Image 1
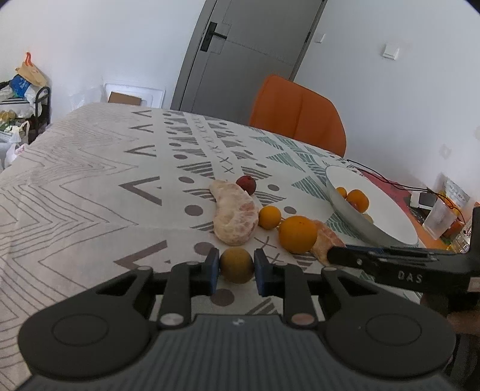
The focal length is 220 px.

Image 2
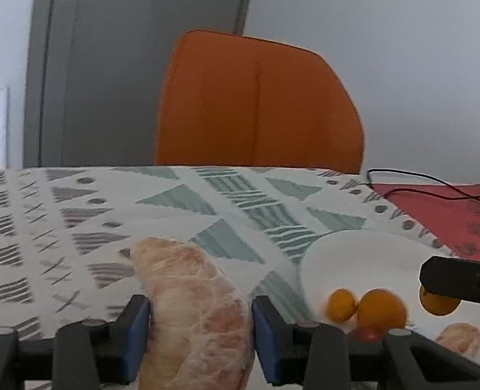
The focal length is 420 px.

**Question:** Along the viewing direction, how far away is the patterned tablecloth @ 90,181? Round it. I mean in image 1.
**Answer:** Around 18cm

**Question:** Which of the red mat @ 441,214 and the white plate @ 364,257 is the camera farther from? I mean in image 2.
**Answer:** The red mat

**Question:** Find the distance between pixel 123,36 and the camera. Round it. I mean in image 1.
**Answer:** Around 102cm

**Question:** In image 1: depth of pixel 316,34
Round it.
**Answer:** Around 127cm

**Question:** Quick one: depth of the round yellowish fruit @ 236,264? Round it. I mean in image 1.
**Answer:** Around 13cm

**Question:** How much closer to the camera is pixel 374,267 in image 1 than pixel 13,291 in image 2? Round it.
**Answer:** 8cm

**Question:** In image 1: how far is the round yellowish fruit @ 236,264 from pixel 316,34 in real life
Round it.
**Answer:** Around 183cm

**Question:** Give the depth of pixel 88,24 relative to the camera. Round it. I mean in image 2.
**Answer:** Around 136cm

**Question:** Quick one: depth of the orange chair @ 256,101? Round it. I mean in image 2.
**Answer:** Around 81cm

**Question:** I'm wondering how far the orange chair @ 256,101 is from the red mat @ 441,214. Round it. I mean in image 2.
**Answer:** Around 41cm

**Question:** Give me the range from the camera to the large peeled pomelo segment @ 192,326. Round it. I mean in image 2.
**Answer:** Around 12cm

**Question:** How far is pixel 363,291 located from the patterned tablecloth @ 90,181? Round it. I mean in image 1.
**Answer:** Around 23cm

